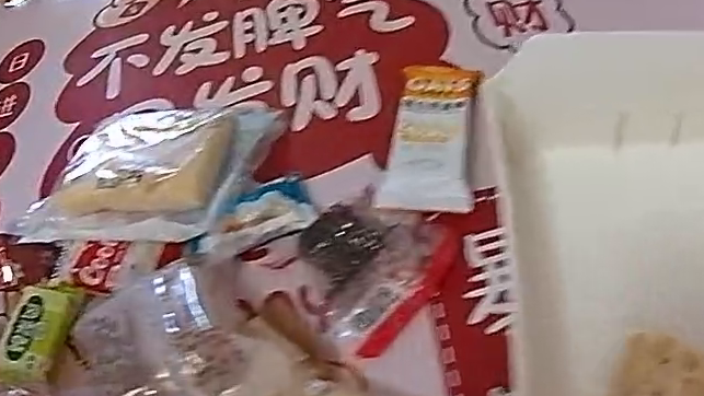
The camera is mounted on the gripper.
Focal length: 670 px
Question: Should a gripper that must stay clear of the green packet located at x=34, y=332 avoid moving right from the orange-and-white bar, as seen by the camera?
Answer: no

Question: If a robot asked for the item further right, in the camera's view, chose wrongly, which did it take, the orange-and-white bar or the green packet located at x=34, y=332?
Answer: the green packet

Question: If a loop walks image rows from top to bottom, which of the orange-and-white bar or the green packet located at x=34, y=332 does it hit last?
Answer: the green packet

Question: Which vertical edge of the picture, right or left, is furthest from the white tray located at x=694, y=83?
Answer: left

